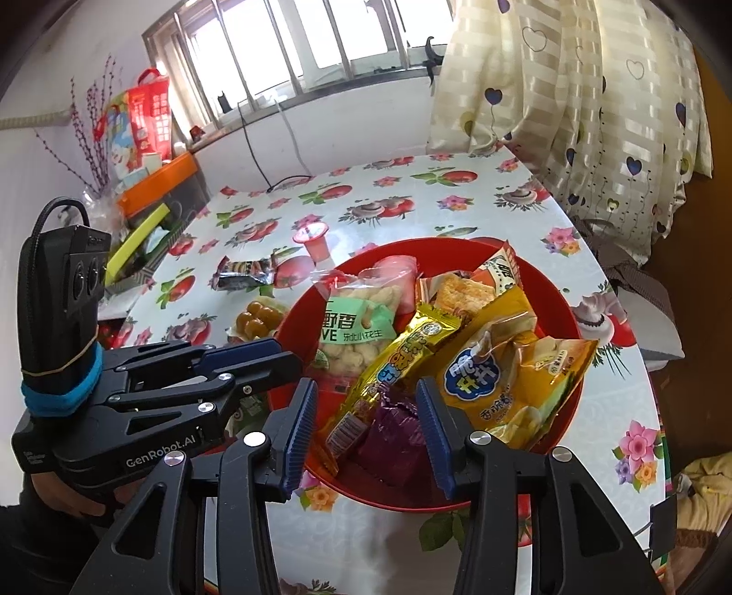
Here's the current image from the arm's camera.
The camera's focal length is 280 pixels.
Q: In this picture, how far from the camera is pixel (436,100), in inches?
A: 19.3 inches
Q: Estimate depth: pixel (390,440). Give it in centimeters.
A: 13.9 centimeters
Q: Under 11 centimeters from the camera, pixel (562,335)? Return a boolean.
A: false
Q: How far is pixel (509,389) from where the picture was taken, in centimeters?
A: 13.5 centimeters
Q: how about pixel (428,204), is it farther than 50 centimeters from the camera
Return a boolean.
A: false
